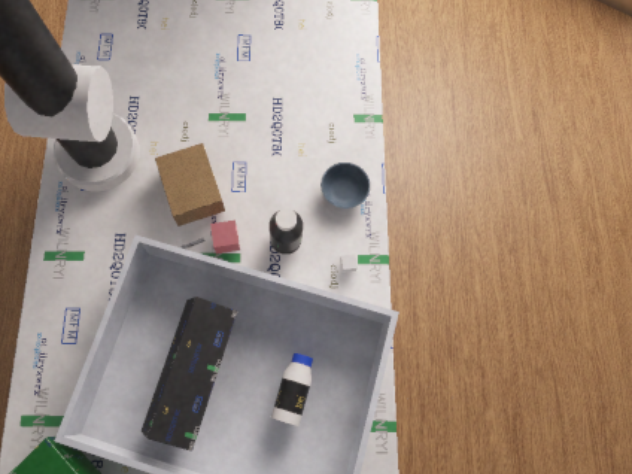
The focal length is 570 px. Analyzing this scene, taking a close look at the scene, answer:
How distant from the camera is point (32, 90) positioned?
67.2 centimetres

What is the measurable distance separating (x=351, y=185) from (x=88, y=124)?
421 millimetres

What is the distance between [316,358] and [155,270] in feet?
0.939

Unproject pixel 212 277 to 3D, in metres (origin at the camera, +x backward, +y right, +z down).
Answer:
(-0.896, -0.164, 0.064)

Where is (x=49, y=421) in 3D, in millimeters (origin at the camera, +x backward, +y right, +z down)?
(-825, -391, 270)

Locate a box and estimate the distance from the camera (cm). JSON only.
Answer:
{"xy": [190, 185], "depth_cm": 88.7}

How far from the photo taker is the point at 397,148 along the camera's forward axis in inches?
76.55

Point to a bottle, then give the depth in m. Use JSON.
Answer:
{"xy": [285, 231], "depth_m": 0.834}

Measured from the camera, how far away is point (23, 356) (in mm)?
848

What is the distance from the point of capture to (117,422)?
0.827 meters

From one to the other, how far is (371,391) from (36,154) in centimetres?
155.1

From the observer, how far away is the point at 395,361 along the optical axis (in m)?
1.742

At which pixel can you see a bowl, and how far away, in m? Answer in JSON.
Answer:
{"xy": [345, 185], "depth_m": 0.952}

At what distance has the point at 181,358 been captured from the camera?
0.779 meters

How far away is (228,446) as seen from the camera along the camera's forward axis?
2.714 feet

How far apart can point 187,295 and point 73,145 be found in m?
0.282

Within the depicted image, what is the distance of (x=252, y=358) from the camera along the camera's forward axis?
0.865 meters
